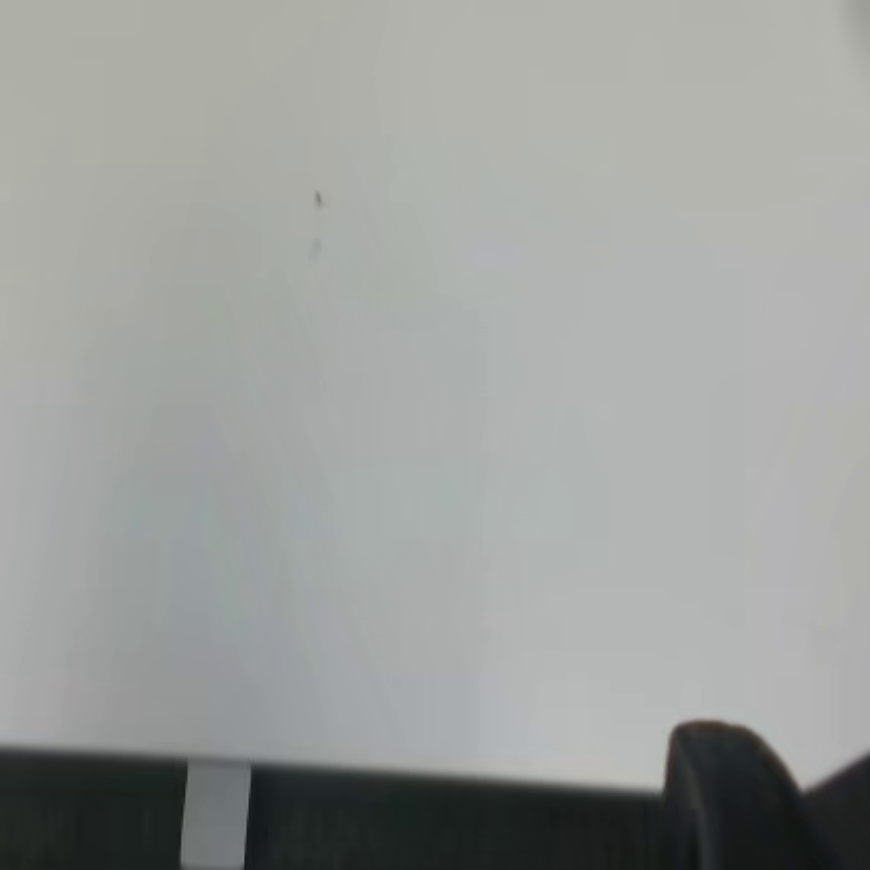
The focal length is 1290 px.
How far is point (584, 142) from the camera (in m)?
0.558
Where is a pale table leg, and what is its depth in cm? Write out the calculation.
Position in the image: (218, 784)
Edge pixels: (185, 816), (248, 821)
Size in the image = √((248 - 185)² + (821 - 816)²) = 63 px
Real size ≈ 5.8 cm
Depth = focal length · real size / size in the image = 1290 · 5.8 / 63 = 118.8 cm
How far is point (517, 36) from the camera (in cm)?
57.3
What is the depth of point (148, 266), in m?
0.537
